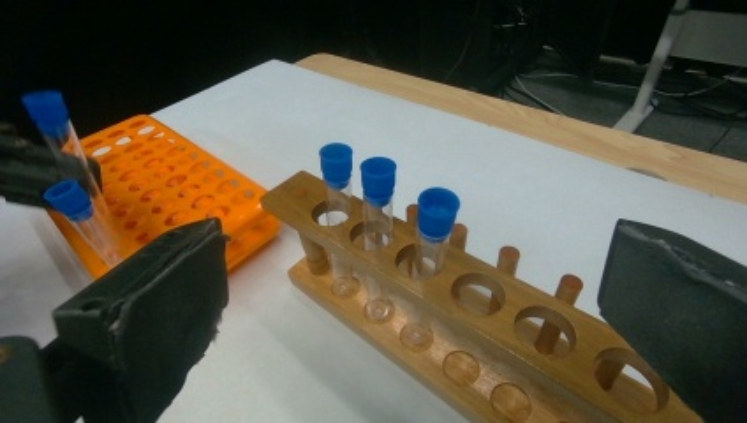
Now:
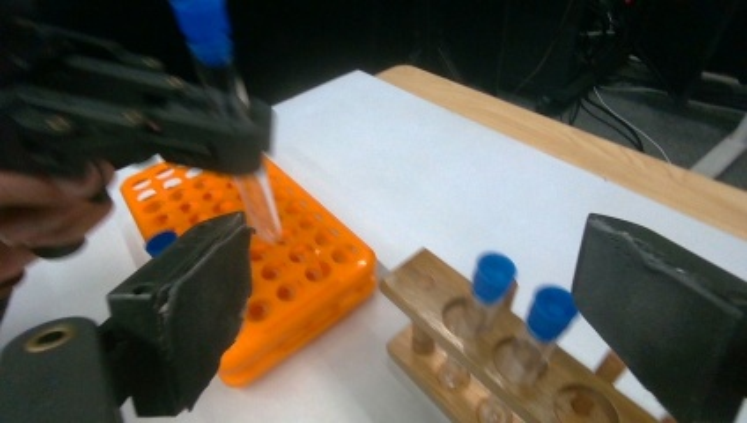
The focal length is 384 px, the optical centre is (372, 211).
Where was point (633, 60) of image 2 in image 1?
[547, 50]
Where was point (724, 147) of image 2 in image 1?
[627, 118]
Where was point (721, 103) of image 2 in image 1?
[623, 82]
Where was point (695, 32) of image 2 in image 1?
[590, 19]
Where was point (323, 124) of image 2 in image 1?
[238, 106]
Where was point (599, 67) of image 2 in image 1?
[518, 57]
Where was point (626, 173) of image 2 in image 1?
[512, 122]
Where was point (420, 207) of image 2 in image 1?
hidden
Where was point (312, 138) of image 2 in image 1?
[227, 119]
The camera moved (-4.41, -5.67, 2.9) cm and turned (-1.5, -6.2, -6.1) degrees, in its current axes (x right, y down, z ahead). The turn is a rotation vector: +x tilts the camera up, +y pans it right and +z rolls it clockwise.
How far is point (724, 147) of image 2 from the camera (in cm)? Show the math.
Match in image 1: (627, 118)
Lens distortion: small
Corrected for the turn = (627, 118) rotated by (1.5, 6.2, 6.1) degrees = (704, 131)
Disparity in x = 704 - 724 = -20 px
Pixels from centre = 704 - 372 = 332 px
Depth = (focal length * move right - pixels from centre * move ahead) / disparity = (384 * (-4.41) - 332 * 2.9) / (-20) = (-1693.44 - 962.8) / (-20) = -2656.24 / (-20) = 132.8 cm
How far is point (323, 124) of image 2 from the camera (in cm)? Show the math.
Match in image 1: (238, 106)
Lens distortion: small
Corrected for the turn = (238, 106) rotated by (1.5, 6.2, 6.1) degrees = (294, 87)
Disparity in y = 87 - 124 = -37 px
Pixels from centre = 87 - 211 = -124 px
Depth = (focal length * move down - pixels from centre * move ahead) / disparity = (384 * (-5.67) - (-124) * 2.9) / (-37) = (-2177.28 - (-359.6)) / (-37) = -1817.68 / (-37) = 49.1 cm
